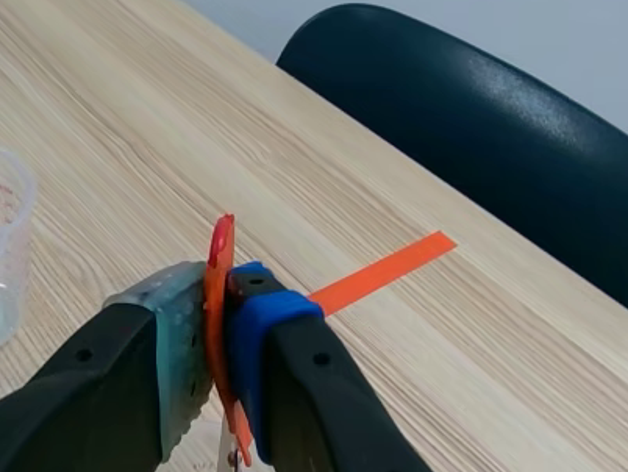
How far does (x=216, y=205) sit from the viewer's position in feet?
1.471

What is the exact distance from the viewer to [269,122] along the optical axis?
0.559 m

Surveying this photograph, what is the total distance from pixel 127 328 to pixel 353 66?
1.871 ft

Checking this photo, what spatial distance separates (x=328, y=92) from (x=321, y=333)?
566 millimetres

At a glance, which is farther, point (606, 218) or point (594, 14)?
point (594, 14)

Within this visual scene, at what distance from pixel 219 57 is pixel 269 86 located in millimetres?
71

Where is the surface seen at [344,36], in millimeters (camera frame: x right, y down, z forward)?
(30, -200, 632)

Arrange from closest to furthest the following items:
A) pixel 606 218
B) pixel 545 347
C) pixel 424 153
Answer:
pixel 545 347 → pixel 606 218 → pixel 424 153

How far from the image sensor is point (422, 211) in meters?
0.500

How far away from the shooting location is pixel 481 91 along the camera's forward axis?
0.578 meters

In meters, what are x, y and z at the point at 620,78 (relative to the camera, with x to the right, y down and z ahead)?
(0.512, -0.262, 1.061)

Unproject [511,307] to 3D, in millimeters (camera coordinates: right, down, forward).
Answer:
(138, 50, 433)

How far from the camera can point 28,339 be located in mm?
320

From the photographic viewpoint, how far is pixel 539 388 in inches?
14.90

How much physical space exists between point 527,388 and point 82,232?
0.299 m

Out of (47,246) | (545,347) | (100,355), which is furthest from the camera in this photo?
(545,347)

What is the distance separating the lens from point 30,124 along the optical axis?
47.4 cm

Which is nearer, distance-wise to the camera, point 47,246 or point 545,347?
point 47,246

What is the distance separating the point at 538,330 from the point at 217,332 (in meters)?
0.350

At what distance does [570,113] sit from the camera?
544 millimetres

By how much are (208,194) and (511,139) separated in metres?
0.278

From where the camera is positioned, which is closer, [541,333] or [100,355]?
[100,355]

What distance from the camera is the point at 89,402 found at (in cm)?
7.8
